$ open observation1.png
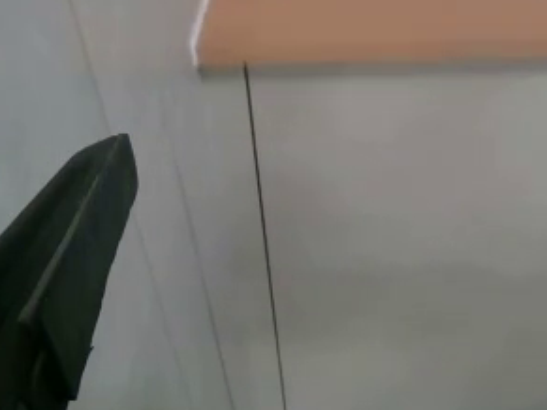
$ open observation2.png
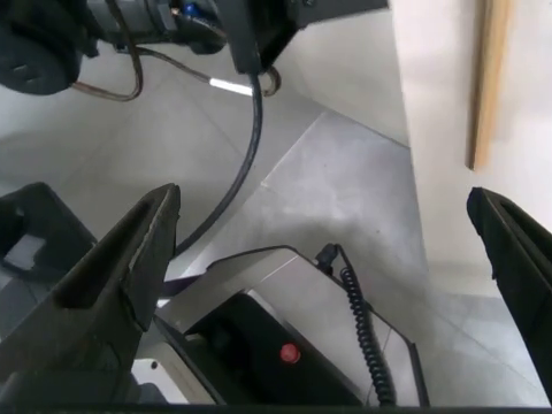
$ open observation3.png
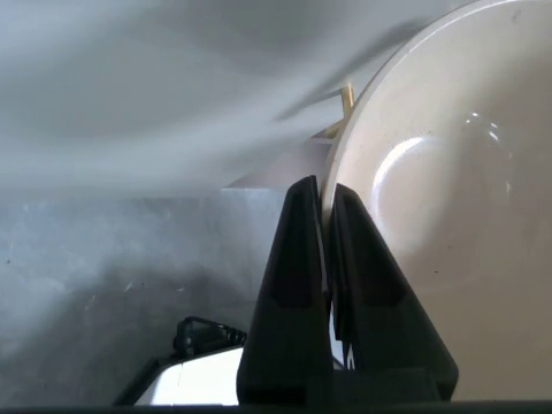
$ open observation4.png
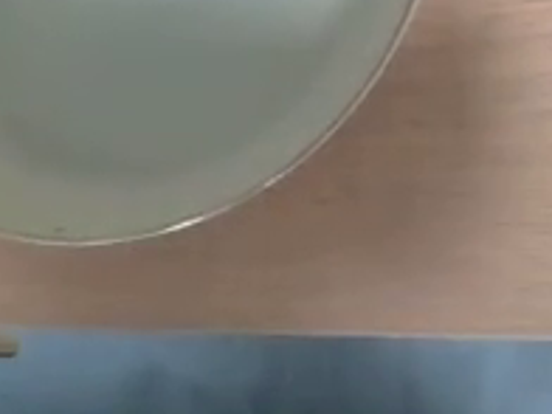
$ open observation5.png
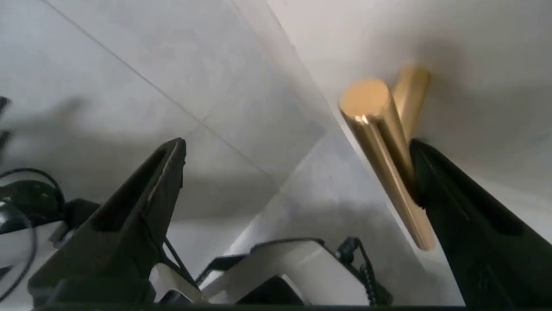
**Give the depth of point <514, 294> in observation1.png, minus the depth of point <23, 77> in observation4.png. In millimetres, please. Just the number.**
401

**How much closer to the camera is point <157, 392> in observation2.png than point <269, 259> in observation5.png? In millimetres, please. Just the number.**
159

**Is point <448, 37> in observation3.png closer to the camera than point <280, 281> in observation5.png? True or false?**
true

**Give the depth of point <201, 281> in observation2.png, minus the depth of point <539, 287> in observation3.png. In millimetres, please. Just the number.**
734

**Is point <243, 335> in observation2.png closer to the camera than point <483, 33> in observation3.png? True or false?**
false

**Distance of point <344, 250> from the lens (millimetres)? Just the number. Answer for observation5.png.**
781

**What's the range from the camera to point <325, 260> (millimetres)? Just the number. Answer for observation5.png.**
782

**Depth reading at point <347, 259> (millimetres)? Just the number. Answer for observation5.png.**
791

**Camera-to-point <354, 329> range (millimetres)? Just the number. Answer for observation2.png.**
810

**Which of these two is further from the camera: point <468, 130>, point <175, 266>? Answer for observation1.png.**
point <468, 130>

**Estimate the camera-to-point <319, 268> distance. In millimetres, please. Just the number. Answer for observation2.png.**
867

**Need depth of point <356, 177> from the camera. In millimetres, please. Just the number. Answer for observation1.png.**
545

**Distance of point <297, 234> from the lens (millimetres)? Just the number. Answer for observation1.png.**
600

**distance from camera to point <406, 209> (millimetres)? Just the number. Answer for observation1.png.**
573

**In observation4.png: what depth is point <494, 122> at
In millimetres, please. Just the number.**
234

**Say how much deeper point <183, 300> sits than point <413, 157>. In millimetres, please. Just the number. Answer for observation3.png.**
606

